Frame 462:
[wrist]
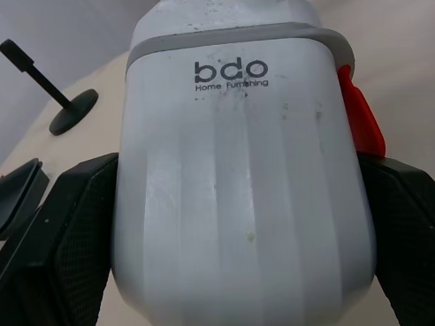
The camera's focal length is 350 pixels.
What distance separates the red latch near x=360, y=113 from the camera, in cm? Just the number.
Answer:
9.6
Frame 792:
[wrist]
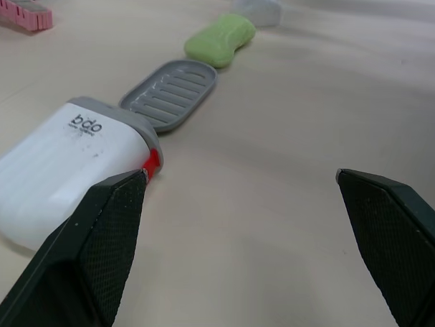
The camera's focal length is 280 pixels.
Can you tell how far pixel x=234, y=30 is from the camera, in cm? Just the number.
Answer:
29.3
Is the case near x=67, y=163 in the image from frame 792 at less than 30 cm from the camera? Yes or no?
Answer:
yes
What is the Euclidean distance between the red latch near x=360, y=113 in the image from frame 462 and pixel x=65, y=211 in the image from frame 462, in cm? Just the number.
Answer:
7.8
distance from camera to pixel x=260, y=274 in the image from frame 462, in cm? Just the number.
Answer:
6.9
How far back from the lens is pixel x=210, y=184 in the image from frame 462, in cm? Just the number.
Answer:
7.4
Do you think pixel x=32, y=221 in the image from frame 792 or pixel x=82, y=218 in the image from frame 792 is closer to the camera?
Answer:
pixel x=82, y=218 in the image from frame 792
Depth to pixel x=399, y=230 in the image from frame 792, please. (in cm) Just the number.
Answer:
6.8
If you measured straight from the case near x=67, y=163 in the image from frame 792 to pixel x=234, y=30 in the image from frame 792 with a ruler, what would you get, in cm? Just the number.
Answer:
22.7
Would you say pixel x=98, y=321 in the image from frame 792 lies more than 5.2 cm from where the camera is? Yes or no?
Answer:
yes
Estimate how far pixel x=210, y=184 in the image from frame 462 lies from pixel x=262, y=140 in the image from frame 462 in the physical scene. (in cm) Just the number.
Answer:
1.5
